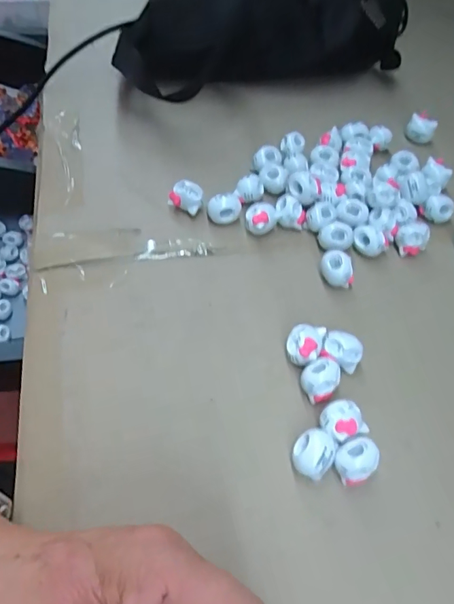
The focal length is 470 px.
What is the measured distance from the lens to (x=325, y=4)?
0.462 meters

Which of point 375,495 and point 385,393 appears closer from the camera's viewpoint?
point 375,495

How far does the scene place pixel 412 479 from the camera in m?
0.277

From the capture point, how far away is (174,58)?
419 mm

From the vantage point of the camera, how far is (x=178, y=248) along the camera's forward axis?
1.128ft

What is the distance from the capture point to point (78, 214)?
1.187ft

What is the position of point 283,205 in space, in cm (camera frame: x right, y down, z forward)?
(4.3, -7.4, 35.7)

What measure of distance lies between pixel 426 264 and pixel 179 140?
0.239m

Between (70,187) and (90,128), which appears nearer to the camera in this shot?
(70,187)

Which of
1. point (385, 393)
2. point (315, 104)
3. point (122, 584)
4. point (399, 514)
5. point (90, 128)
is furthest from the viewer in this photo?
point (315, 104)

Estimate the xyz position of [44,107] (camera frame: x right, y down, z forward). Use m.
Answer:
(-0.168, -0.179, 0.428)

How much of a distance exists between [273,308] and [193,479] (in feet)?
0.406

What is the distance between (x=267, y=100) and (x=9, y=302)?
39.7 cm

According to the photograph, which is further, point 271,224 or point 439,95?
point 439,95

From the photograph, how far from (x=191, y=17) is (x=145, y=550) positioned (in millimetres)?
402

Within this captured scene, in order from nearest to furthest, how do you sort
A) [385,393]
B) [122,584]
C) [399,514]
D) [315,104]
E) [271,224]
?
[122,584] → [399,514] → [385,393] → [271,224] → [315,104]

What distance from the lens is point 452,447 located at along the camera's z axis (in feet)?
0.948

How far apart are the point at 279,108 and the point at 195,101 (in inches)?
3.43

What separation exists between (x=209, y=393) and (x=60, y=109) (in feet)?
0.994

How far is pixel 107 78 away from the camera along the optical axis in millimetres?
428

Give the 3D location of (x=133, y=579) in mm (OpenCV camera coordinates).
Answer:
(-34, 100, 168)

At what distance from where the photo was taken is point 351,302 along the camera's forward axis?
334mm

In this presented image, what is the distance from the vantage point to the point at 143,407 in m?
0.290
